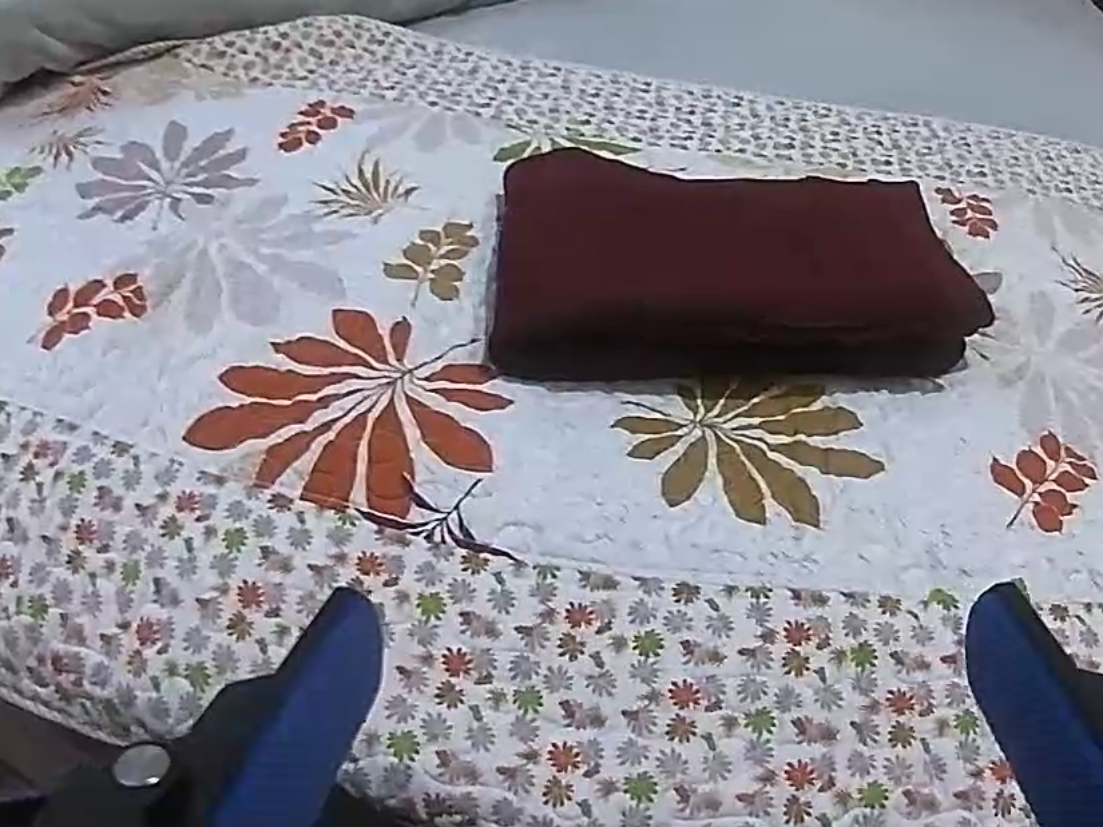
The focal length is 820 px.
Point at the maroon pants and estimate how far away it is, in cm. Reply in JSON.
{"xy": [731, 274], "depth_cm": 51.1}
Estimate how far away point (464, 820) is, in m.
0.28
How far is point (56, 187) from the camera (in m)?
0.50
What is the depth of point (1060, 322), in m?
0.57
